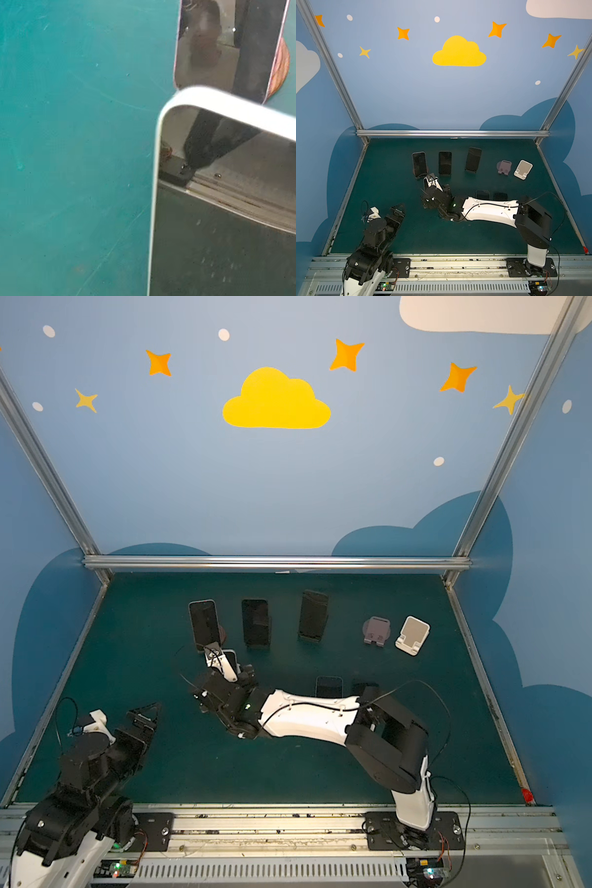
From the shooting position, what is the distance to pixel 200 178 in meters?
0.117

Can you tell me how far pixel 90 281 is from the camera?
0.747 ft

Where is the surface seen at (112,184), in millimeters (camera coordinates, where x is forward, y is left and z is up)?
(261, 23, -25)

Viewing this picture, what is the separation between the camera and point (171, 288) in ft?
0.500

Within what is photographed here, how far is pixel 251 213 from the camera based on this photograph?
0.114 metres

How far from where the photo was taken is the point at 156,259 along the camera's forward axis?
14.7cm

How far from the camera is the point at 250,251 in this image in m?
0.122

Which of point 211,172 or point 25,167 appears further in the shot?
point 25,167

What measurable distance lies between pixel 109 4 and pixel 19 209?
205mm

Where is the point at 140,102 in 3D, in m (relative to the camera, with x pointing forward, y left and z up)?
(0.296, 0.003, 0.034)

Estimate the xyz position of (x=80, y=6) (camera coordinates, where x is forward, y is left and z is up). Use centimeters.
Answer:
(36.6, 6.0, 12.5)

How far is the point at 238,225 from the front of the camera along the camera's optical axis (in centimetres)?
11.9

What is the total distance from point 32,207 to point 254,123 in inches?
7.90

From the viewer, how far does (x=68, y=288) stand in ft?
0.748

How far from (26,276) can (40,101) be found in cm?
13.4

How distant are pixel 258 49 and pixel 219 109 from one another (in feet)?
0.495

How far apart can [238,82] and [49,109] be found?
0.502 feet

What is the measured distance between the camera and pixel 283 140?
3.79 inches

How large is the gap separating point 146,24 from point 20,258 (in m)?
0.217
